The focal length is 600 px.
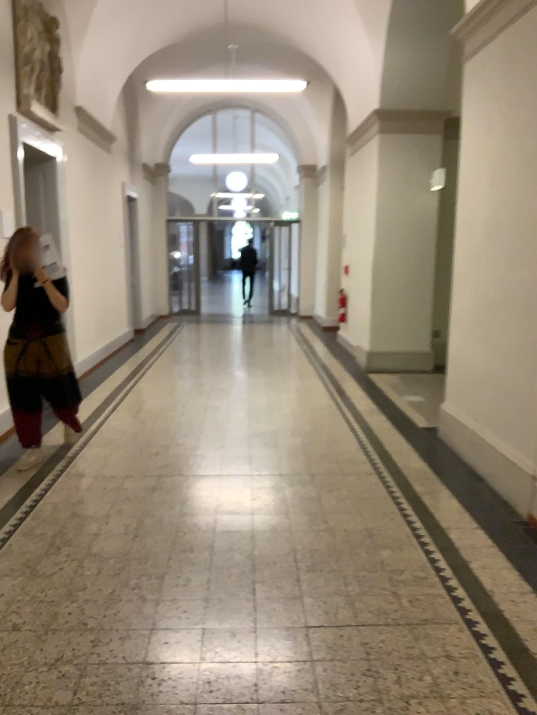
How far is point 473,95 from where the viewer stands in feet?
13.4

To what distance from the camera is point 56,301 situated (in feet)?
13.5

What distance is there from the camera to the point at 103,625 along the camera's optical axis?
7.63 ft

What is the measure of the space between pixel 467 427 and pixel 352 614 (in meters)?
2.13

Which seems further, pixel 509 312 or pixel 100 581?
pixel 509 312

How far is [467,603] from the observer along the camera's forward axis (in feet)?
8.20

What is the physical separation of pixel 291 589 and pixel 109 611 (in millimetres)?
753

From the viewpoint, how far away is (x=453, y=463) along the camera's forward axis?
160 inches

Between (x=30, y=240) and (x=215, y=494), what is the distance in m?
2.05

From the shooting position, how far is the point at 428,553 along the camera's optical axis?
9.52ft

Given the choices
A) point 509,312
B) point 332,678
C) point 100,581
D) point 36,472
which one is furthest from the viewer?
point 36,472

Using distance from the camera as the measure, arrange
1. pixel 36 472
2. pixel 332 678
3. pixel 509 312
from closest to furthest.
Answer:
pixel 332 678, pixel 509 312, pixel 36 472

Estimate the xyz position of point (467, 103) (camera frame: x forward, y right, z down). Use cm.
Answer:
(415, 136, -174)

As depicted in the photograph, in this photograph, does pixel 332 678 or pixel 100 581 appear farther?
pixel 100 581

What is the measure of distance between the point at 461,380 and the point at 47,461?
116 inches

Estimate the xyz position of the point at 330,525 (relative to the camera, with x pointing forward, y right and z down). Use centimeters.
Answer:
(319, 32, 90)

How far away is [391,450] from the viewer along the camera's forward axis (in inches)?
170

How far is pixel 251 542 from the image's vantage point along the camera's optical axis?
2996 mm

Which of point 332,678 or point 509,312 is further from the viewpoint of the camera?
point 509,312

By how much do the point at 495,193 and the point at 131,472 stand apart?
2.92 meters

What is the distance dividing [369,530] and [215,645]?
1.17 metres

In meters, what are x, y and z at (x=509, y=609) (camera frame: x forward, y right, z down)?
(2.45, 0.97, 1.03)

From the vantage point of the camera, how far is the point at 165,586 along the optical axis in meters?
2.59
